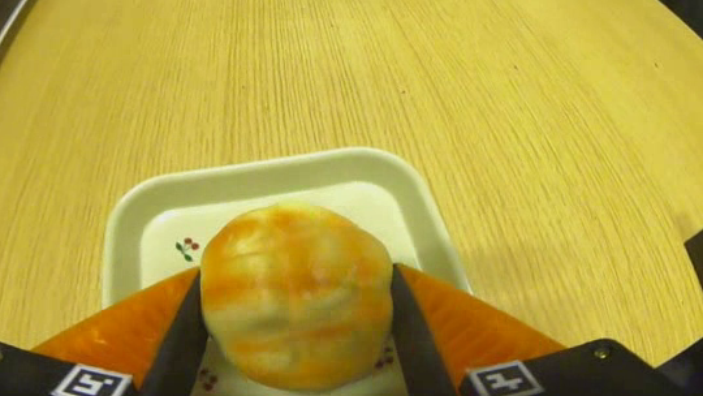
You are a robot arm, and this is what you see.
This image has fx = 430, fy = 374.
(1) If you measured from the camera, would the surface at (622,37) or the surface at (521,119) be closer?
Solution: the surface at (521,119)
(2) Tell me the distance between the surface at (622,37) and the surface at (284,89). In cm, please.
Solution: roughly 30.7cm
(3) distance camera the surface at (123,249)
In cm, please.
Solution: roughly 17.2cm
(4) How far apart are the surface at (521,119) and the surface at (258,43) in real space, point to point, in cm?
Solution: roughly 18.9cm
